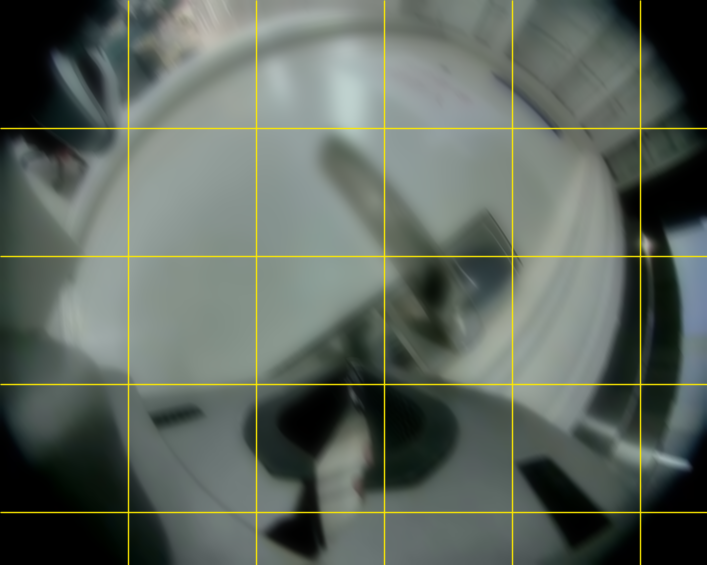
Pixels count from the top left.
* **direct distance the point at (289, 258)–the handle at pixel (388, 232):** 9.6 cm
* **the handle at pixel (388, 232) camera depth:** 7.5 cm
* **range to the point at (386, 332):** 12.4 cm
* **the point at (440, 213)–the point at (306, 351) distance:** 17.4 cm
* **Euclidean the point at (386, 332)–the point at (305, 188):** 15.0 cm
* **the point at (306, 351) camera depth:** 12.9 cm
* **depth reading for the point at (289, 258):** 13.8 cm
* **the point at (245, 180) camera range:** 14.7 cm
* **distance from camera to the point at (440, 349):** 11.8 cm
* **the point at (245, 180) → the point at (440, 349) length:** 25.0 cm
